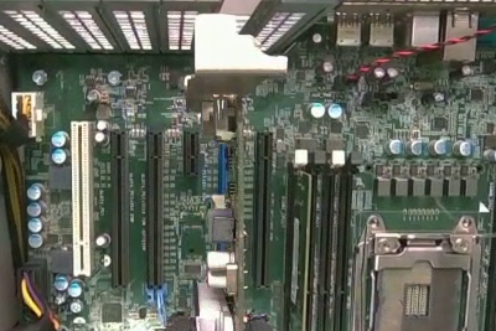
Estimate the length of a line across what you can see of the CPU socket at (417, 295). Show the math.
True span ≈ 7.6 cm
Opposite edges: (354, 293), (477, 298)
Apparent span = sqrt((477 - 354)^2 + (298 - 293)^2) = 123 px
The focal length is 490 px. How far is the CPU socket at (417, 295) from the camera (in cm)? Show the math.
Depth = focal length * true span / apparent span = 490 * 7.6 / 123 = 30.3 cm
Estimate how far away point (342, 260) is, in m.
0.29
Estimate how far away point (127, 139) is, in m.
0.27
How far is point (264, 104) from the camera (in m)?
0.28
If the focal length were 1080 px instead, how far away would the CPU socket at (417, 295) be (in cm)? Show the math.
Depth = focal length * true span / apparent span = 1080 * 7.6 / 123 = 66.7 cm
